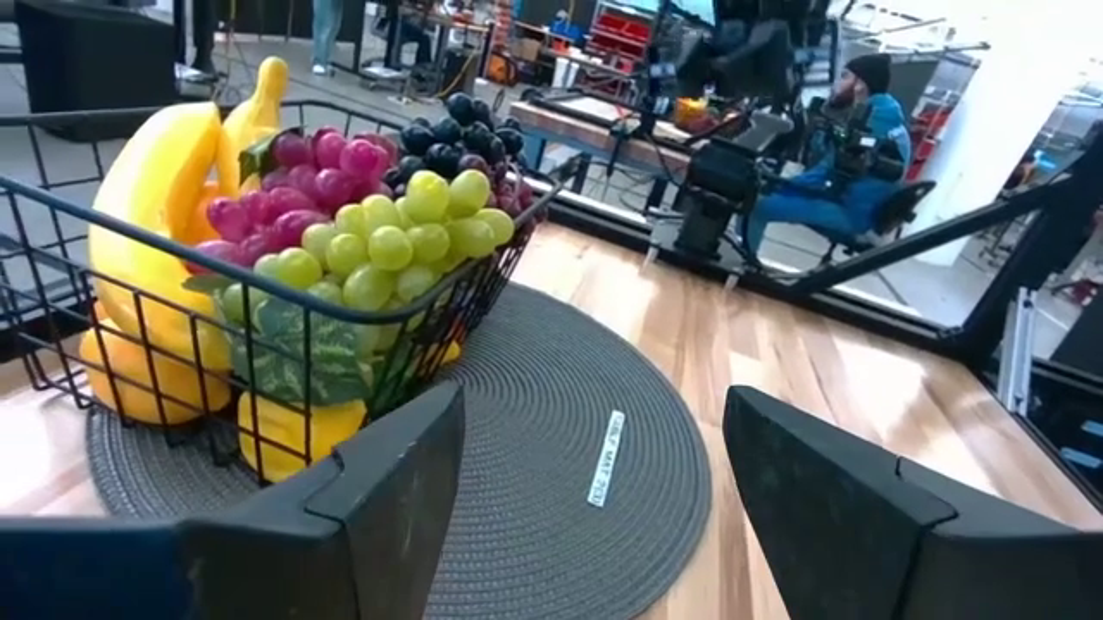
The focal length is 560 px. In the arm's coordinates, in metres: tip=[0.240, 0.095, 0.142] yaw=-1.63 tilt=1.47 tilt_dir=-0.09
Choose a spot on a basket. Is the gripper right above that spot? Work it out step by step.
Basket: pixel (205, 328)
Where the gripper would land: below the picture
Gap right in the picture ≈ -0.139 m
Gap up in the picture ≈ 0.112 m
Picture right, in the arm's axes = (cos(yaw), sin(yaw)) = (cos(-1.63), sin(-1.63)) = (-0.059, -0.998)
Picture up, in the arm's axes = (-sin(yaw), cos(yaw)) = (0.998, -0.059)
Move = gap right · picture right + gap up · picture up = -0.139 · (-0.059, -0.998) + 0.112 · (0.998, -0.059) = (0.120, 0.132) m
New position = tip + move = (0.240, 0.095) + (0.120, 0.132) = (0.360, 0.227) m
Length of the move = √(0.120² + 0.132²) = 0.178 m
Lined up (within 0.02 m)? 0.178 ≥ 0.02, so no
